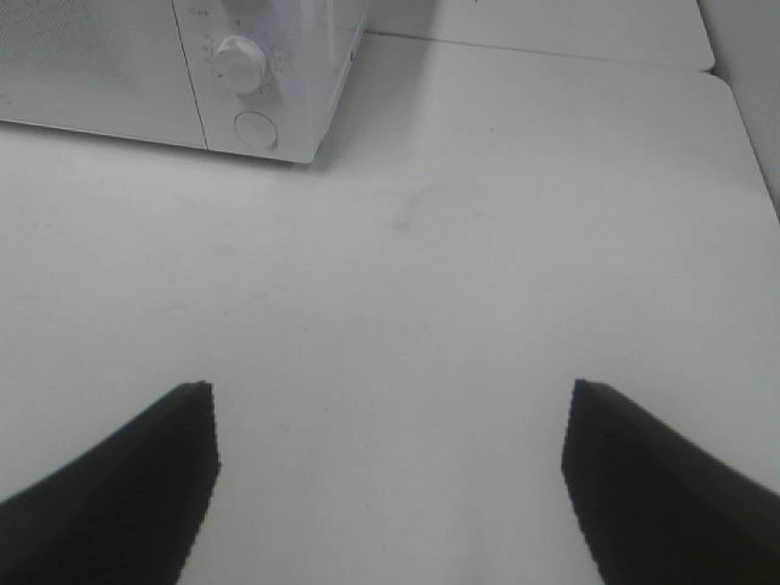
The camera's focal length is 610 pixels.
Prompt: Measure the sideways offset of the round button near column 256, row 128 from the jaws.
Response: 98 mm left.

Prompt: Measure the sideways offset of the microwave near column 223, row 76 from the jaws.
Response: 110 mm left.

Prompt: How much reach is still needed along the approach axis to get level with the round button near column 256, row 128?
Response: 392 mm.

